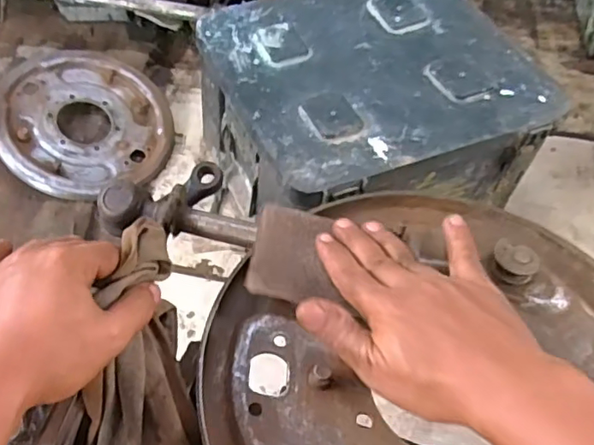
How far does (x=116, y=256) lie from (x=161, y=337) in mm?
63

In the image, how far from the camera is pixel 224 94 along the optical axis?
78.9 centimetres

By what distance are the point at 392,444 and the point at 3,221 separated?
0.707 meters

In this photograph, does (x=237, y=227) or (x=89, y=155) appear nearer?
(x=237, y=227)

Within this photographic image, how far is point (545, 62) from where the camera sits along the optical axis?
3.797ft

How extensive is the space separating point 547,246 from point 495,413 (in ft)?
0.647

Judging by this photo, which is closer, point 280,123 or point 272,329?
point 272,329

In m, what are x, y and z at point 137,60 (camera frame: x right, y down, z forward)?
(-0.303, -0.301, 1.051)

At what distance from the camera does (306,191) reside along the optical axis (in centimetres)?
66.0

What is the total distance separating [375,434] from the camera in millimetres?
353

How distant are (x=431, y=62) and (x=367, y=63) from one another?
0.078m

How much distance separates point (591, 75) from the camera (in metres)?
1.121

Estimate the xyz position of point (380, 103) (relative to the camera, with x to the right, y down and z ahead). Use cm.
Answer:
(9.4, -14.4, 74.9)

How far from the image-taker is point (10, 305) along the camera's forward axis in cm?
28.4

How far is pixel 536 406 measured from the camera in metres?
0.297

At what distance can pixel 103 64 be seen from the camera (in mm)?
968

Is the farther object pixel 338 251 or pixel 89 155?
pixel 89 155

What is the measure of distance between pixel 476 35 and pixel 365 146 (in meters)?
0.242

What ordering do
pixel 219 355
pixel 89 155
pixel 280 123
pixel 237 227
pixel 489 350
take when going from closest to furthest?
pixel 489 350
pixel 219 355
pixel 237 227
pixel 280 123
pixel 89 155

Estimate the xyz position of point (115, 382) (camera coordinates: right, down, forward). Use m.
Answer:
(-0.115, 0.101, 0.336)

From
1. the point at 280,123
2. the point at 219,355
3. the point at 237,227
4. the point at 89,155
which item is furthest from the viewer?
the point at 89,155

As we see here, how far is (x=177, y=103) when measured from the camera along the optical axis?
1.032m

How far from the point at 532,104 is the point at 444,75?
106 mm
